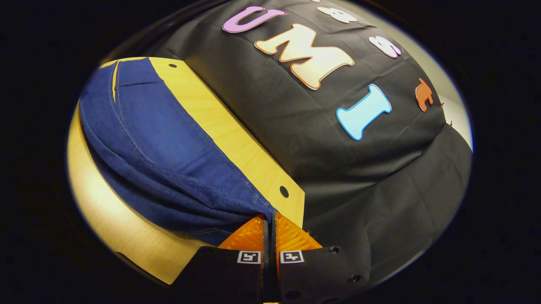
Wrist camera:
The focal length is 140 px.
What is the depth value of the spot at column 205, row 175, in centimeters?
About 29.6 centimeters from the camera.
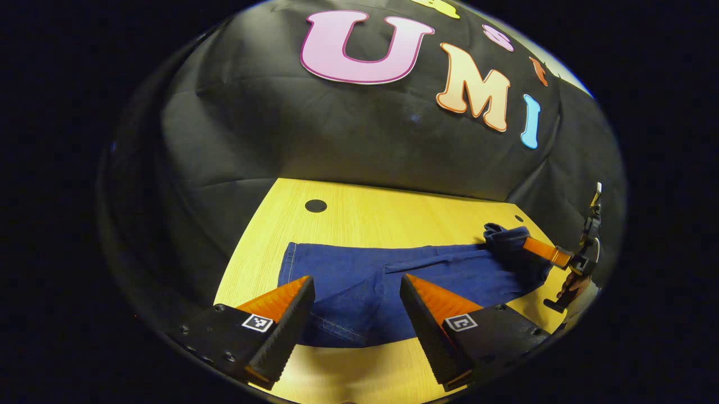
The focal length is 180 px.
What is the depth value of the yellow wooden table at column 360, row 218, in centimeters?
About 39.8 centimeters from the camera.
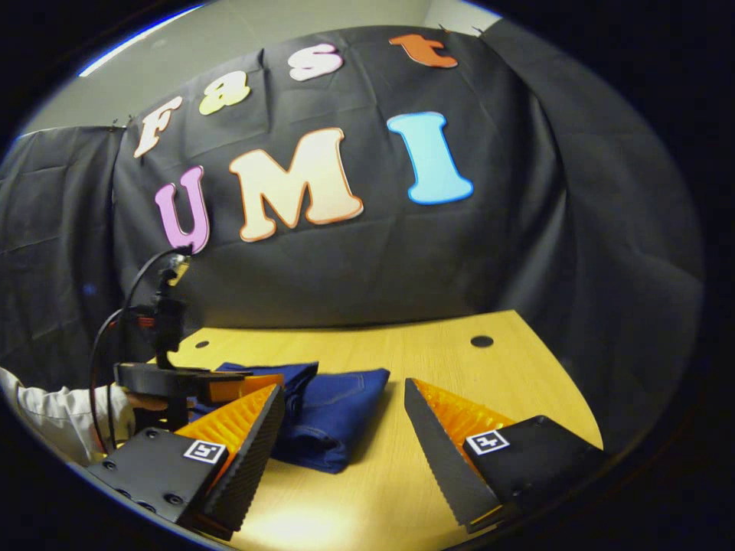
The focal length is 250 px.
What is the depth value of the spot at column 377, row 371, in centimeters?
About 41.8 centimeters from the camera.
